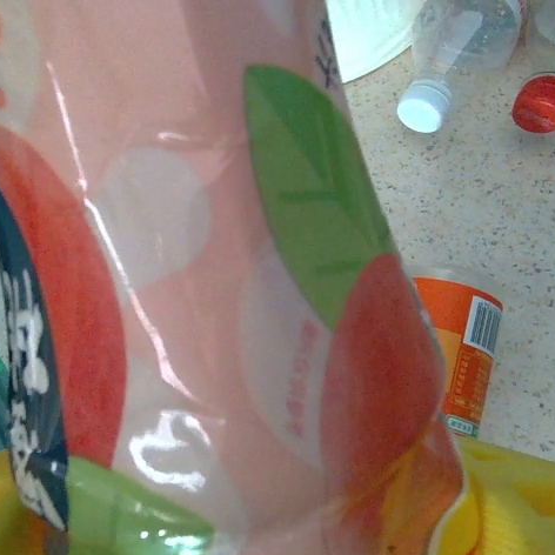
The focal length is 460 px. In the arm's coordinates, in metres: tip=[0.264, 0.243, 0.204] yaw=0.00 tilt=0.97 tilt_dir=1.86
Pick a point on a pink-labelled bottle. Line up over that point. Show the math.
Pink-labelled bottle: pixel (225, 294)
Spot straight below the gripper: (256, 457)
Error right in the picture ≈ 0.018 m, after correcting for the viewing angle (in raw pixels, the point is left of the landing spot)
Error up in the picture ≈ 0.010 m
Picture right, in the arm's axes = (cos(yaw), sin(yaw)) = (cos(0.00), sin(0.00)) = (1.000, 0.000)
Picture up, in the arm's axes = (-sin(yaw), cos(yaw)) = (0.000, 1.000)
Move = error right * picture right + error up * picture up = 0.018 * (1.000, 0.000) + 0.010 * (0.000, 1.000) = (0.018, 0.010) m
Goal = tip + move = (0.264, 0.243) + (0.018, 0.010) = (0.282, 0.253) m
Length of the move = sqrt(0.018^2 + 0.010^2) = 0.021 m
Lined up before the move (within 0.02 m)? 0.021 >= 0.02, so no
